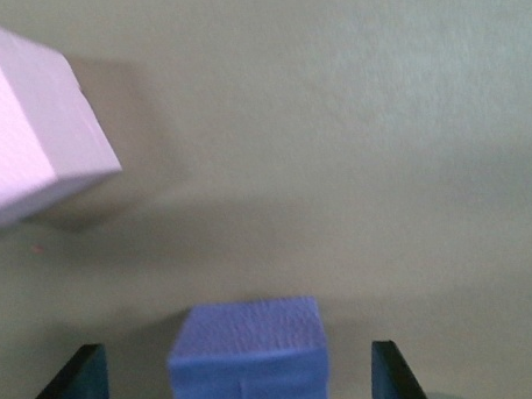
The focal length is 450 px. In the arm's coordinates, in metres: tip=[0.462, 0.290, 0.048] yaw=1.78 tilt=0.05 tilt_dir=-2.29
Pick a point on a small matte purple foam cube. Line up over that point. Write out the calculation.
Small matte purple foam cube: pixel (248, 363)
Going straight down, the gripper lands at: (240, 348)
Gap right in the image: about 0.003 m
Gap up in the image: about -0.003 m
Image right, in the arm's axes = (cos(yaw), sin(yaw)) = (cos(1.78), sin(1.78)) = (-0.208, 0.978)
Image up, in the arm's axes = (-sin(yaw), cos(yaw)) = (-0.978, -0.208)
Move = gap right * image right + gap up * image up = 0.003 * (-0.208, 0.978) + (-0.003) * (-0.978, -0.208) = (0.002, 0.004) m
Goal = tip + move = (0.462, 0.290) + (0.002, 0.004) = (0.464, 0.294) m
Distance to move = sqrt(0.002^2 + 0.004^2) = 0.004 m
Lined up before moving (within 0.02 m)? 0.004 < 0.02, so yes
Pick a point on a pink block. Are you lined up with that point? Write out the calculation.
Pink block: pixel (0, 137)
Going straight down, the gripper lands at: (240, 348)
Gap right in the image: about -0.079 m
Gap up in the image: about 0.078 m
Image right, in the arm's axes = (cos(yaw), sin(yaw)) = (cos(1.78), sin(1.78)) = (-0.208, 0.978)
Image up, in the arm's axes = (-sin(yaw), cos(yaw)) = (-0.978, -0.208)
Move = gap right * image right + gap up * image up = -0.079 * (-0.208, 0.978) + 0.078 * (-0.978, -0.208) = (-0.060, -0.093) m
Goal = tip + move = (0.462, 0.290) + (-0.060, -0.093) = (0.402, 0.197) m
Distance to move = sqrt((-0.060)^2 + (-0.093)^2) = 0.111 m
Lined up (within 0.02 m)? 0.111 >= 0.02, so no
